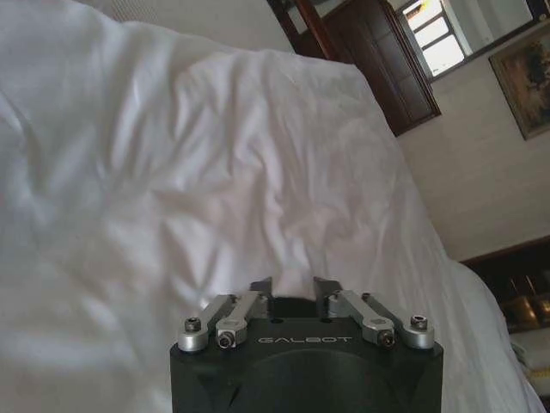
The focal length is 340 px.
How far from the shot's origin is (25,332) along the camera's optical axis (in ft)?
0.494

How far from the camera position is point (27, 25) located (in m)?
0.189

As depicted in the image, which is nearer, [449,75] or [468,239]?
[449,75]

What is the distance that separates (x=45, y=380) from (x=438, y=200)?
3.735 metres

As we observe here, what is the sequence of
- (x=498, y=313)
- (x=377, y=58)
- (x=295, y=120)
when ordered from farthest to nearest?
(x=377, y=58), (x=498, y=313), (x=295, y=120)

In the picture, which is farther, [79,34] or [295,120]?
[295,120]

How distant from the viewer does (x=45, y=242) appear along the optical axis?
0.578 feet

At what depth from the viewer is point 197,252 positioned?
25.4cm

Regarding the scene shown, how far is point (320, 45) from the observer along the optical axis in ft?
4.718

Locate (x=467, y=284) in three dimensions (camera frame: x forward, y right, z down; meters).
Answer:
(1.486, 0.837, 0.321)

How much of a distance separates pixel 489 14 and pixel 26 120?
354.1 centimetres

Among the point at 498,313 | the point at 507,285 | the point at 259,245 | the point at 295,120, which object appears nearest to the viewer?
the point at 259,245

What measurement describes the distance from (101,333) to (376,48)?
3028mm

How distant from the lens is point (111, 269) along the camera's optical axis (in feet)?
0.652

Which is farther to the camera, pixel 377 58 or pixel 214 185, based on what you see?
pixel 377 58

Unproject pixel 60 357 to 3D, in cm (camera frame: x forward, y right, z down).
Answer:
(15.7, -10.1, 6.8)

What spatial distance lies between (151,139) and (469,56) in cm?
341.4

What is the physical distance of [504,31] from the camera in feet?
9.042

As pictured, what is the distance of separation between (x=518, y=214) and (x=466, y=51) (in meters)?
1.621

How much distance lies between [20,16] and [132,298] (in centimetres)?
17.1

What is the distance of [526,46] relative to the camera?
276.6cm

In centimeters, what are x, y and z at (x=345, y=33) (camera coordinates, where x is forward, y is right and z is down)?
(275.0, 55.4, -145.6)

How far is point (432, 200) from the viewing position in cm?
346.1
